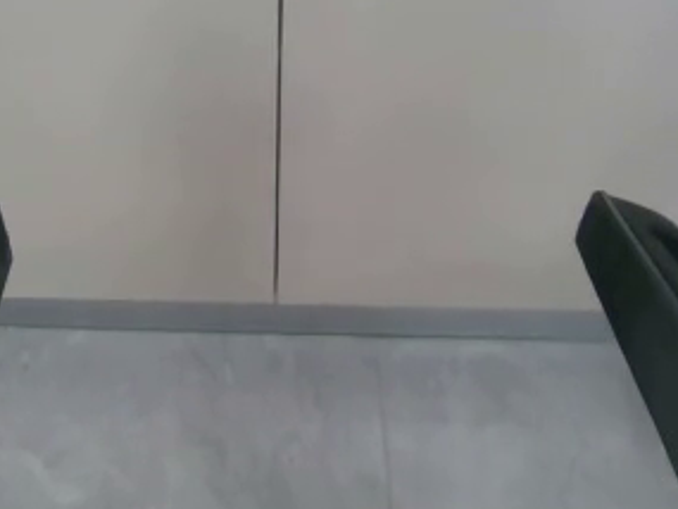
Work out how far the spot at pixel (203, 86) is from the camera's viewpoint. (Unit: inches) 26.6 in.
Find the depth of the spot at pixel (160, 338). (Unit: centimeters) 99.4 cm.
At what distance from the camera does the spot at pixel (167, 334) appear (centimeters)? 100.1 cm.
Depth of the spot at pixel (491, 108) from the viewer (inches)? 28.0 in.
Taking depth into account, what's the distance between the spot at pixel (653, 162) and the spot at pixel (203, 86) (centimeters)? 42.7 cm.
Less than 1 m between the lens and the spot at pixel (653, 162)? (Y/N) Y.
